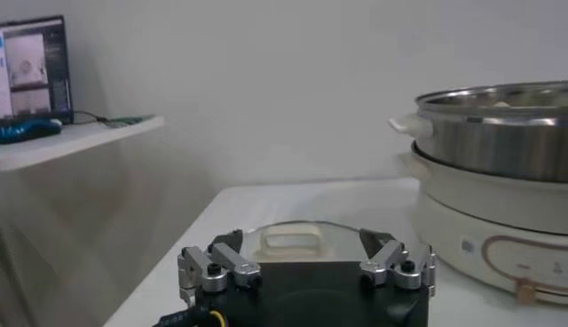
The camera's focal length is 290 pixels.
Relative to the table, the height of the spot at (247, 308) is 18 cm.
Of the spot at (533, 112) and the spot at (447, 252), the spot at (447, 252) is lower.
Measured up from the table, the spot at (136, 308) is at 0 cm.
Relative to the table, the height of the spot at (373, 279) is 18 cm.
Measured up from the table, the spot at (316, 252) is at 4 cm.
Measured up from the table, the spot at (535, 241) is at 8 cm.
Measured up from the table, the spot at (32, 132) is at 23 cm.
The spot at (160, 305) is 0 cm above the table.
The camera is 27 cm above the table.
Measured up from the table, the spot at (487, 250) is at 6 cm.
